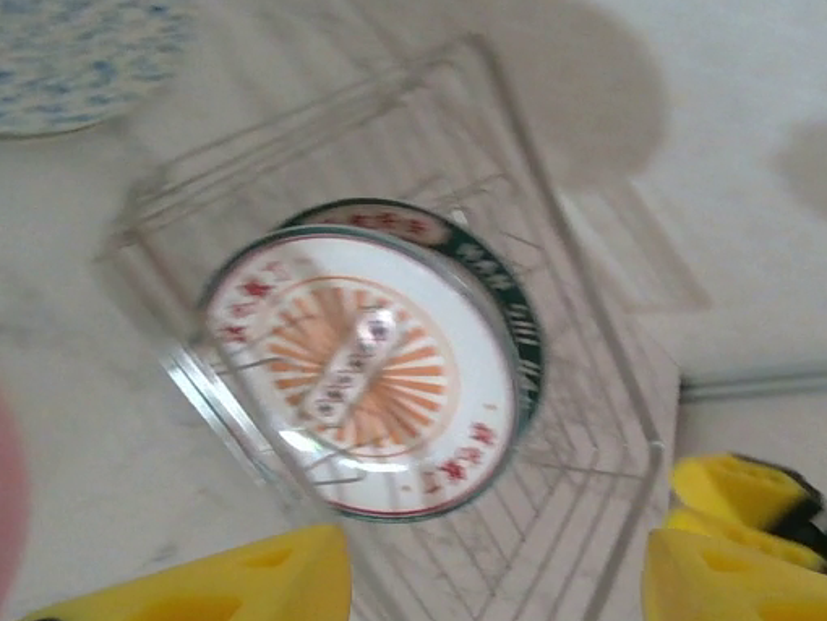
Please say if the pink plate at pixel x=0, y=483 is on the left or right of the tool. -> Left.
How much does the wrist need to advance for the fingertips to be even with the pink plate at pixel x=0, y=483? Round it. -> 0.15 m.
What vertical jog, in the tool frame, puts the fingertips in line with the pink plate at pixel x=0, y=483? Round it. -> Down 0.11 m.
